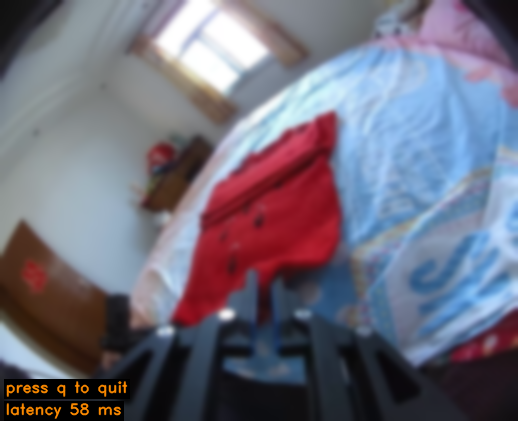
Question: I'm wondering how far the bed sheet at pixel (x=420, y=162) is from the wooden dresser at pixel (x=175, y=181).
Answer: 223 centimeters

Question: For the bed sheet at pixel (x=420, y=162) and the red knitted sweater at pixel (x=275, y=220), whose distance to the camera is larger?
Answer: the red knitted sweater

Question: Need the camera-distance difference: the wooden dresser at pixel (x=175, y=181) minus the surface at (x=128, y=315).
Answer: 172 centimeters

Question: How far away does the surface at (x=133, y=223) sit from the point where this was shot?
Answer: 203 centimeters

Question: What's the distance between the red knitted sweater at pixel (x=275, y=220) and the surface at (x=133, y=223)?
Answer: 232 centimeters

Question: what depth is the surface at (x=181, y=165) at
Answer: 217 centimeters

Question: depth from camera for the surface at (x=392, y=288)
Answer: 14 centimeters

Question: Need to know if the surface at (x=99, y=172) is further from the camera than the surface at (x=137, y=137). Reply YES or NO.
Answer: NO

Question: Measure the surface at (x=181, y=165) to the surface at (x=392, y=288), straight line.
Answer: 240 centimeters

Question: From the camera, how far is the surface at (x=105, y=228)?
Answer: 173 centimeters

